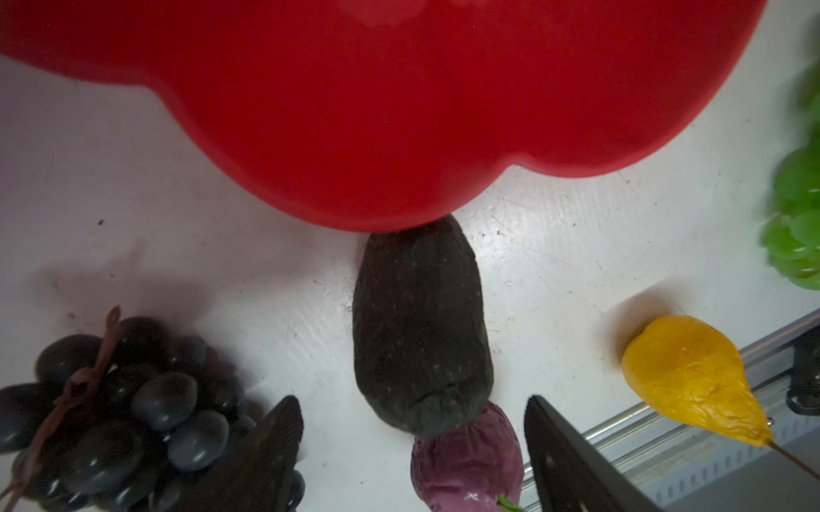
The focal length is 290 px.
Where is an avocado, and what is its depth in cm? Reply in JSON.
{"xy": [418, 329], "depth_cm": 9.5}
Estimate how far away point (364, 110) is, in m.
0.093
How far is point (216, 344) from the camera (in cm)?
13.7
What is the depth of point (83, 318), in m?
0.123
